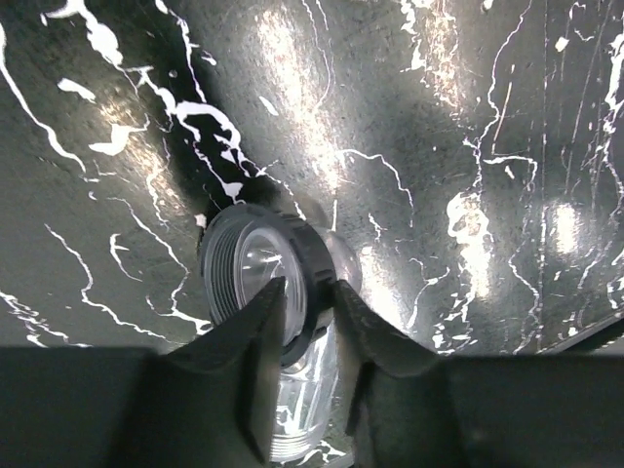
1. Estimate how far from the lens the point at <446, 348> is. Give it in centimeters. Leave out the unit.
28.4
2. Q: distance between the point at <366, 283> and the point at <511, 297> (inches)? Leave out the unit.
4.9
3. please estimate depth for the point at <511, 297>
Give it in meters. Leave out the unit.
0.274
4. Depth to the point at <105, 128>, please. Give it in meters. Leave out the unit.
0.143
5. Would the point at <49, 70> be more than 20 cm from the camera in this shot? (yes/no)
No
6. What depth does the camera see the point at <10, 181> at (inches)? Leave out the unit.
5.6
